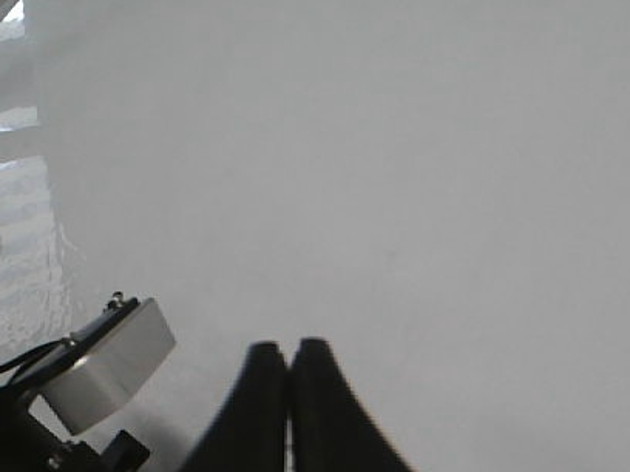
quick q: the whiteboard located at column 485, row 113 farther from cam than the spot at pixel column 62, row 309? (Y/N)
N

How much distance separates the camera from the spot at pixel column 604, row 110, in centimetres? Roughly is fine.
Approximately 34 cm.

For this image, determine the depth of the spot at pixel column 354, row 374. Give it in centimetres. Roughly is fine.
I'd estimate 35 cm.

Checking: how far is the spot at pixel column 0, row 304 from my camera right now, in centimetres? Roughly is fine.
Roughly 55 cm from the viewpoint.

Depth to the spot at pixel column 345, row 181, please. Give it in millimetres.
About 411 mm.

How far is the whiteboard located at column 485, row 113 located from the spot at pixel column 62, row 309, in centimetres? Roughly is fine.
About 30 cm, straight-line.

